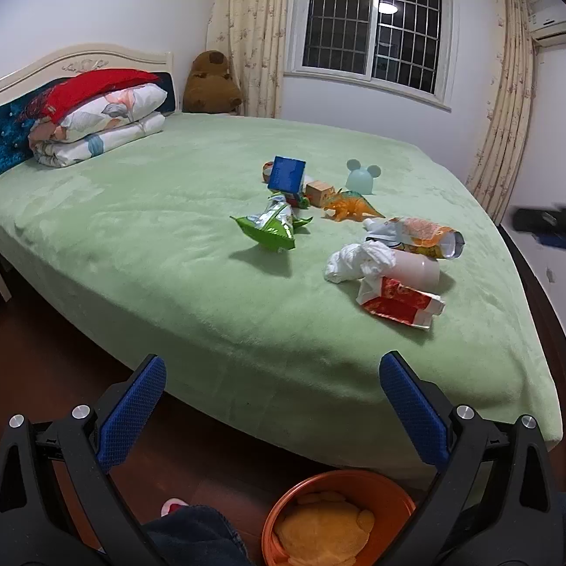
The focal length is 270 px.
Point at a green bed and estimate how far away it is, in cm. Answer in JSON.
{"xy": [167, 243], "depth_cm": 33.6}
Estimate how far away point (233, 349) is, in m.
0.268
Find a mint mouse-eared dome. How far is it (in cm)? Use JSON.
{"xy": [362, 177], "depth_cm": 53.9}
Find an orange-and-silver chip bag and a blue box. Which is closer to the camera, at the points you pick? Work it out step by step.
Orange-and-silver chip bag: at (420, 232), depth ≈ 27.7 cm
Blue box: at (286, 173), depth ≈ 36.9 cm
Comparison: 27.7 < 36.9
Answer: orange-and-silver chip bag
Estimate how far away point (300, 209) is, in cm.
44.1
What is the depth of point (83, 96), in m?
0.697
